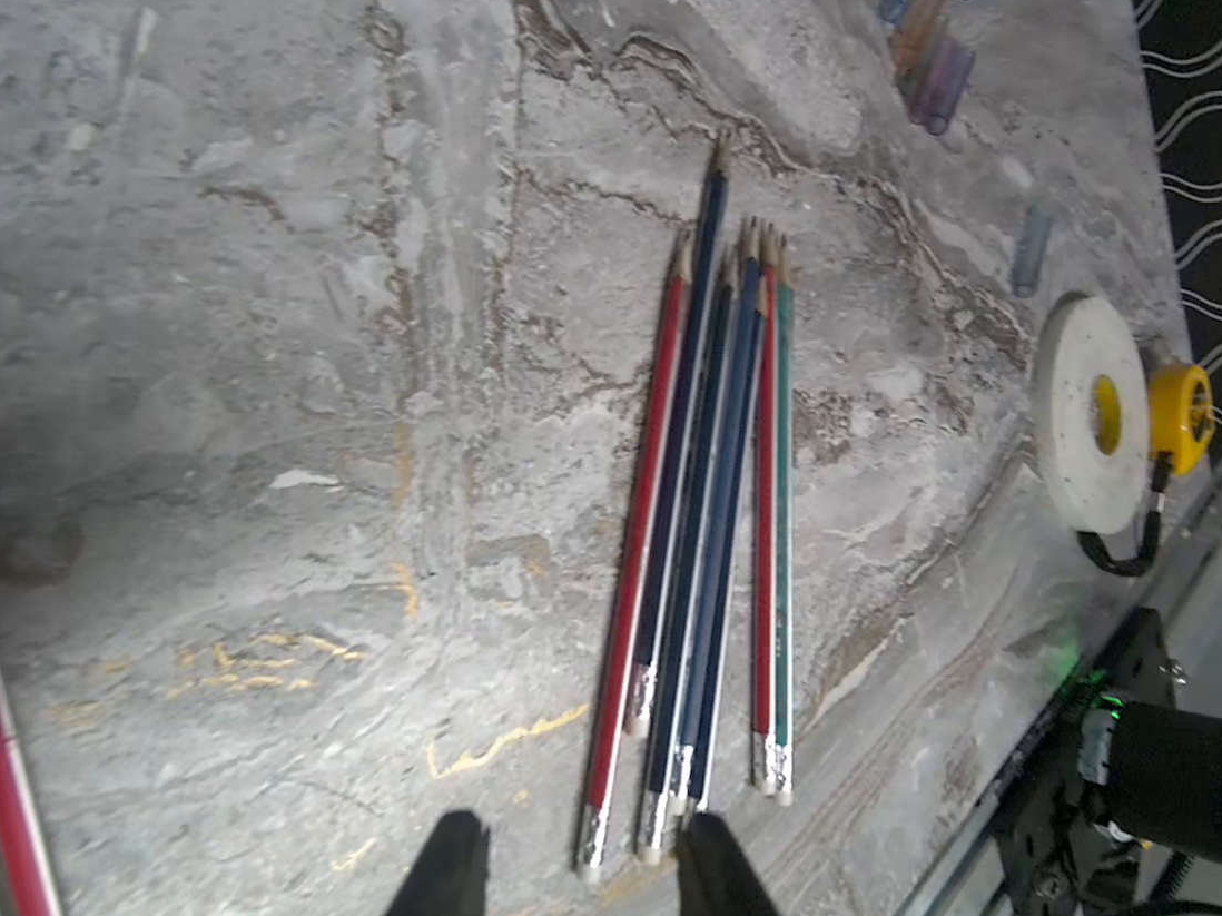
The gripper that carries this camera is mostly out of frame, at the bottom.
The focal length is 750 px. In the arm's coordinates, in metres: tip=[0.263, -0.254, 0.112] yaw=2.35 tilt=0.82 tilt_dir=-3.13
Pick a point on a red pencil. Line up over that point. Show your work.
Red pencil: pixel (682, 247)
Spot straight below the gripper: (335, 704)
Gap right in the image ≈ 0.108 m
Gap up in the image ≈ 0.122 m
Image right, in the arm's axes = (cos(yaw), sin(yaw)) = (cos(2.35), sin(2.35)) = (-0.703, 0.711)
Image up, in the arm's axes = (-sin(yaw), cos(yaw)) = (-0.711, -0.703)
Move = gap right × image right + gap up × image up = 0.108 × (-0.703, 0.711) + 0.122 × (-0.711, -0.703) = (-0.163, -0.009) m
New position = tip + move = (0.263, -0.254) + (-0.163, -0.009) = (0.100, -0.263) m
Distance to move = √((-0.163)² + (-0.009)²) = 0.163 m
Lined up before the move (within 0.02 m)? 0.163 ≥ 0.02, so no
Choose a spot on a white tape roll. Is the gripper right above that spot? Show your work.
White tape roll: pixel (1090, 377)
Spot straight below the gripper: (335, 704)
Gap right in the image ≈ 0.395 m
Gap up in the image ≈ 0.107 m
Image right, in the arm's axes = (cos(yaw), sin(yaw)) = (cos(2.35), sin(2.35)) = (-0.703, 0.711)
Image up, in the arm's axes = (-sin(yaw), cos(yaw)) = (-0.711, -0.703)
Move = gap right × image right + gap up × image up = 0.395 × (-0.703, 0.711) + 0.107 × (-0.711, -0.703) = (-0.354, 0.206) m
New position = tip + move = (0.263, -0.254) + (-0.354, 0.206) = (-0.091, -0.048) m
Distance to move = √((-0.354)² + 0.206²) = 0.410 m
Lined up (within 0.02 m)? 0.410 ≥ 0.02, so no
